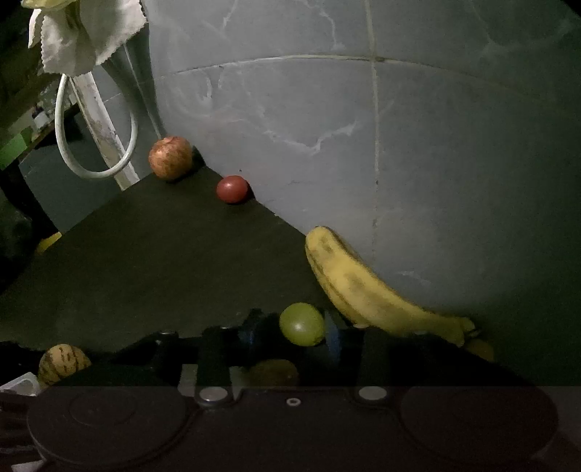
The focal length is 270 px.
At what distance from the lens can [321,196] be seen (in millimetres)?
181

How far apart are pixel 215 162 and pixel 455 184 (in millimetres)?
289

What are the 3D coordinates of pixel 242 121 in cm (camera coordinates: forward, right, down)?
(20.6, -4.3, -10.6)

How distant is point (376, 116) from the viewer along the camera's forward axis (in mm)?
107

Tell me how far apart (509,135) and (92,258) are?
1.234ft

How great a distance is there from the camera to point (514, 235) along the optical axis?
0.082m

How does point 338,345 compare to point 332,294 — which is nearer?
point 338,345

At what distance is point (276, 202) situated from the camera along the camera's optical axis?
246mm

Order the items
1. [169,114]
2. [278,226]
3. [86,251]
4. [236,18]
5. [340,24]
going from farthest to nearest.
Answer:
[169,114] > [86,251] > [278,226] > [236,18] > [340,24]

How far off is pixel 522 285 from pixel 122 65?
0.710 metres

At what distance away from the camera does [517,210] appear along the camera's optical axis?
2.97 inches

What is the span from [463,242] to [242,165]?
0.707 ft

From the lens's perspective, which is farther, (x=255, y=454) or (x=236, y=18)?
(x=236, y=18)

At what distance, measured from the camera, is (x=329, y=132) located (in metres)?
0.137

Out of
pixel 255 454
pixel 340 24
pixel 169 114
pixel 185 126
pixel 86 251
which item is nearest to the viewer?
pixel 255 454

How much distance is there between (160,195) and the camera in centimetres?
32.4

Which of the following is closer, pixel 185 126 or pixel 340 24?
pixel 340 24

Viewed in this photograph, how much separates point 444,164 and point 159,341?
0.417 ft

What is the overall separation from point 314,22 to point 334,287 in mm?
143

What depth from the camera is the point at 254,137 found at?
0.207 m

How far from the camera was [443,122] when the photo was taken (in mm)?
83

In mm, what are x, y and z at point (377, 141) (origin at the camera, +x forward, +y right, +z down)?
(116, 39, -50)

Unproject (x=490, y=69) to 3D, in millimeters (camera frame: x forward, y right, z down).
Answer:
(55, 63, -57)
